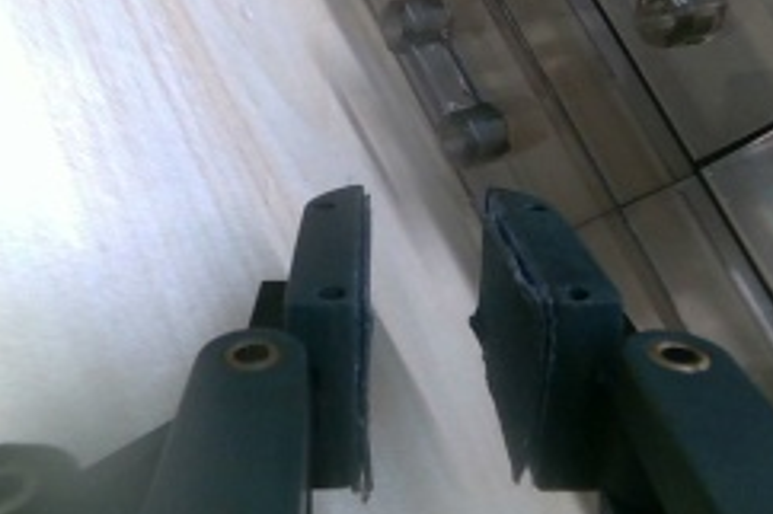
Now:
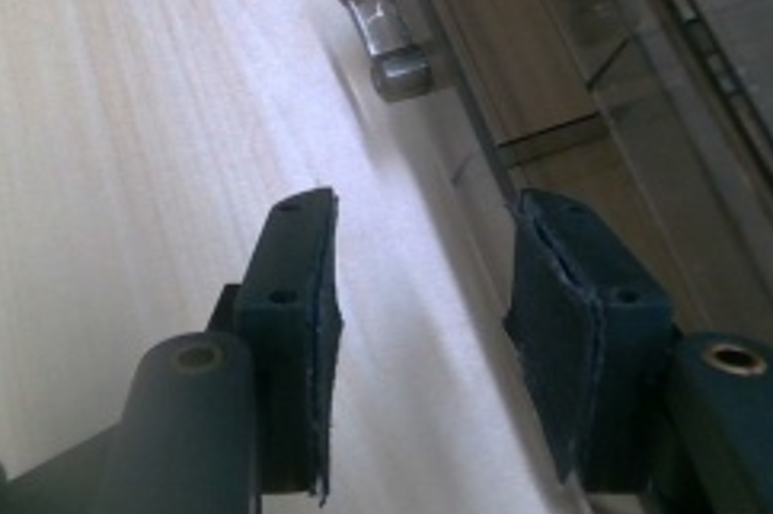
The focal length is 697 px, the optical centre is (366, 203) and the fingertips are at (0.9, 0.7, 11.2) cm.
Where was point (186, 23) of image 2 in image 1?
[167, 45]
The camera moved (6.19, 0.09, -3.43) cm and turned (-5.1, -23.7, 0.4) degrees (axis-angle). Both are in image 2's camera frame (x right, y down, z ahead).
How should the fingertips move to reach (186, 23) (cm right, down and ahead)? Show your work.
Same point in image 1: (167, 45)
Lens distortion: small
Corrected for the turn = (167, 45) rotated by (5.1, 23.7, -0.4) degrees = (459, -16)
Parallax in x = 459 - 186 = 273 px
Pixels from centre = 459 - 366 = 93 px
Depth = (focal length * move right - pixels from centre * move ahead) / parallax = (697 * 6.19 - 93 * (-3.43)) / 273 = (4314.43 - (-318.99)) / 273 = 4633.42 / 273 = 17.0 cm
Right of the camera = (x - centre x) * depth / focal length = (186 - 366) * 17.0 / 697 = -4.4 cm
Down from the camera = (y - centre y) * depth / focal length = (23 - 203) * 17.0 / 697 = -4.4 cm
Offset = (right, down, depth) - fingertips = (-4.4, -4.4, 17.0) - (0.9, 0.7, 11.2) = (-5.3, -5.1, 5.8) cm
Is that point where the fingertips would close? no
